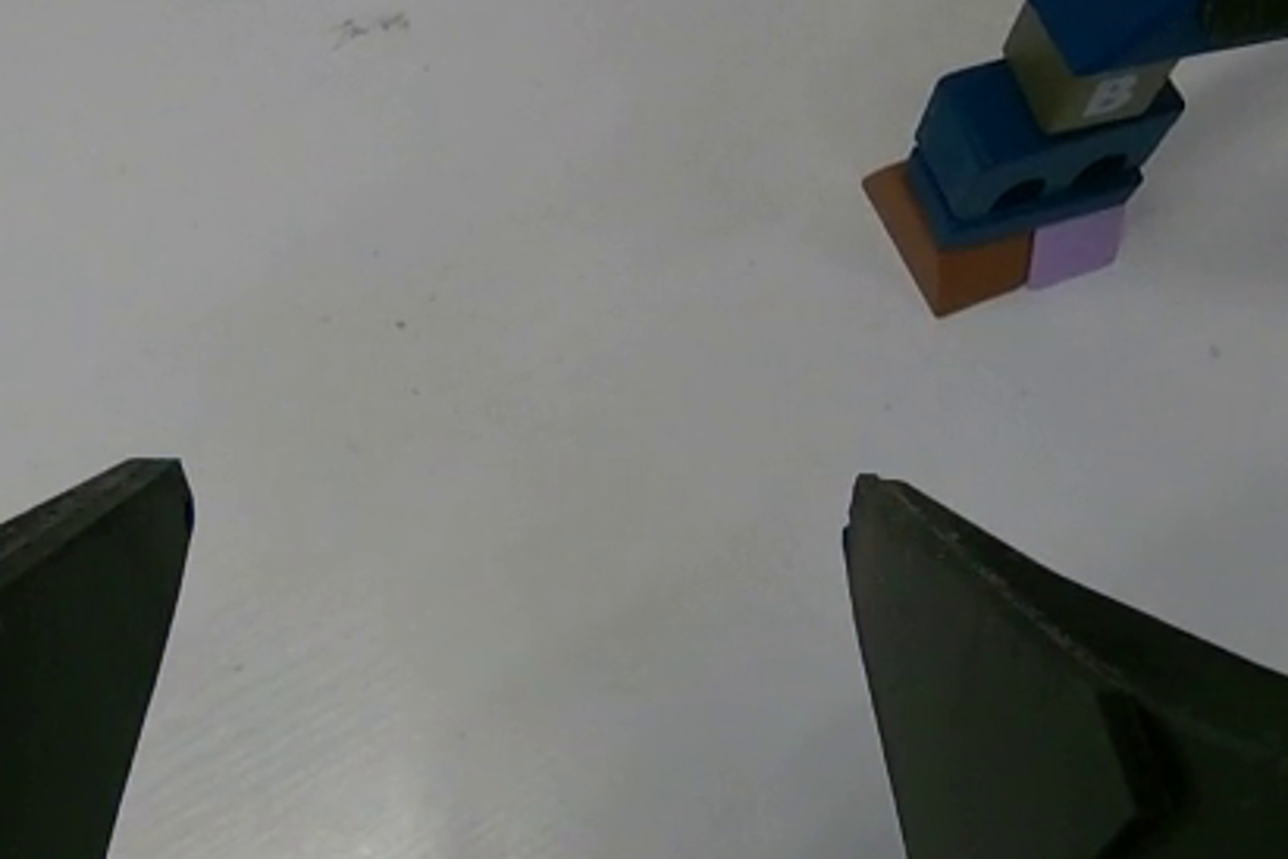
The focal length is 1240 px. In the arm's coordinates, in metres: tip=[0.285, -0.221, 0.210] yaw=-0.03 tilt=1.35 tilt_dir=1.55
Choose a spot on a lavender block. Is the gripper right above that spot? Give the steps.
Lavender block: at (1070, 249)
Spot straight below the gripper: (543, 758)
Gap right in the picture ~ 0.156 m
Gap up in the picture ~ 0.145 m
Picture right, in the arm's axes = (cos(yaw), sin(yaw)) = (cos(-0.03), sin(-0.03)) = (1.000, -0.030)
Picture up, in the arm's axes = (-sin(yaw), cos(yaw)) = (0.030, 1.000)
Move = gap right * picture right + gap up * picture up = 0.156 * (1.000, -0.030) + 0.145 * (0.030, 1.000) = (0.160, 0.140) m
New position = tip + move = (0.285, -0.221) + (0.160, 0.140) = (0.445, -0.081) m
Distance to move = sqrt(0.160**2 + 0.140**2) = 0.213 m
Lined up (within 0.02 m)? 0.213 >= 0.02, so no
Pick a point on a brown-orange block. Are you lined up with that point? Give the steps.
Brown-orange block: at (957, 274)
Spot straight below the gripper: (543, 758)
Gap right in the picture ~ 0.120 m
Gap up in the picture ~ 0.135 m
Picture right, in the arm's axes = (cos(yaw), sin(yaw)) = (cos(-0.03), sin(-0.03)) = (1.000, -0.030)
Picture up, in the arm's axes = (-sin(yaw), cos(yaw)) = (0.030, 1.000)
Move = gap right * picture right + gap up * picture up = 0.120 * (1.000, -0.030) + 0.135 * (0.030, 1.000) = (0.124, 0.131) m
New position = tip + move = (0.285, -0.221) + (0.124, 0.131) = (0.409, -0.090) m
Distance to move = sqrt(0.124**2 + 0.131**2) = 0.180 m
Lined up (within 0.02 m)? 0.180 >= 0.02, so no
